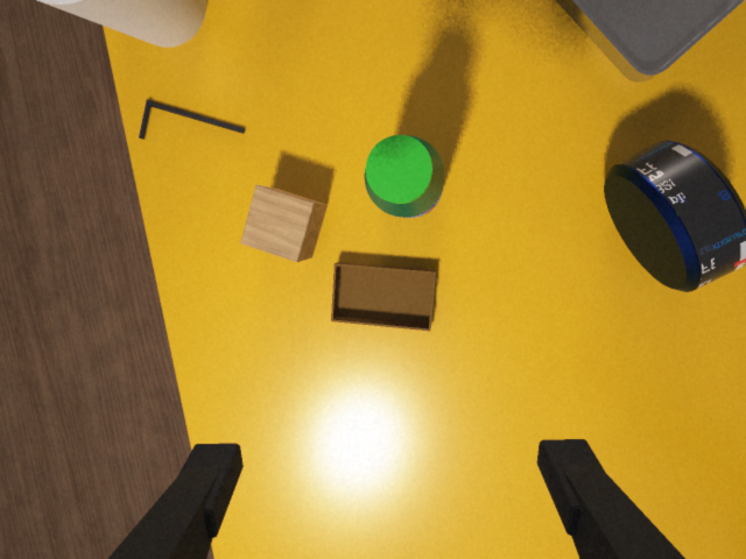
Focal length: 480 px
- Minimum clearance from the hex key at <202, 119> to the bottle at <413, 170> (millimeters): 108
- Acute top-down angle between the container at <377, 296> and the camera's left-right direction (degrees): 4
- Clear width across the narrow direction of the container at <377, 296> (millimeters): 39
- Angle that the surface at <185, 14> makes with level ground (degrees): 83
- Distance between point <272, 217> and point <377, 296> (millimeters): 95
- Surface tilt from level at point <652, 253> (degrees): 90
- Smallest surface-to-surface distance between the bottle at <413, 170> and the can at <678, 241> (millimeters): 98
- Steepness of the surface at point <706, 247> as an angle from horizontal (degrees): 18
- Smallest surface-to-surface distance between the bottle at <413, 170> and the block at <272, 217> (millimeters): 41
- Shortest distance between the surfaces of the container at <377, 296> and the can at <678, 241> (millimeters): 119
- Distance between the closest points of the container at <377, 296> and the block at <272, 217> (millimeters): 19
